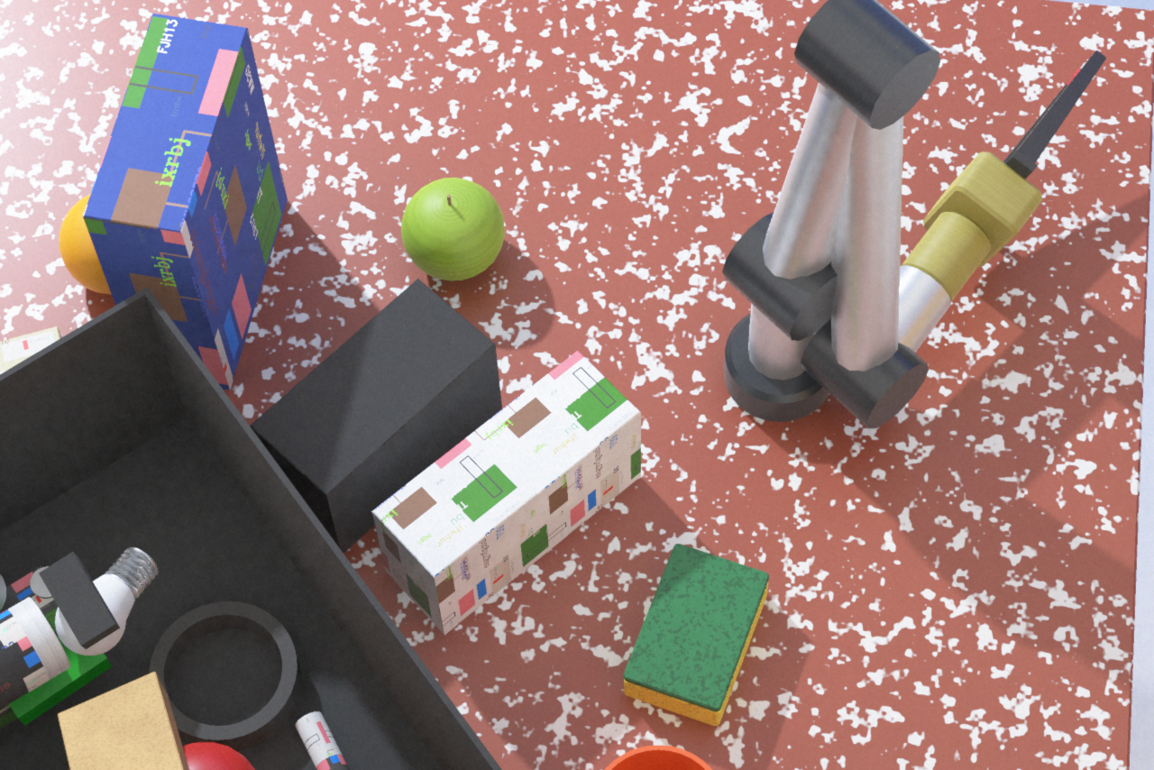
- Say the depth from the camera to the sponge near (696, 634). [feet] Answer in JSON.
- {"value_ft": 5.3}
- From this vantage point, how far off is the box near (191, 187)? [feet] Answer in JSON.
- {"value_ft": 5.2}
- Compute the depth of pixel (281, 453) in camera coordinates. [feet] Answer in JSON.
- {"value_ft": 5.3}
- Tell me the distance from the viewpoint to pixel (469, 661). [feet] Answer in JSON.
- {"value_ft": 5.4}
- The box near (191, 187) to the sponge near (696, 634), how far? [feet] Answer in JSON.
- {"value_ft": 1.4}
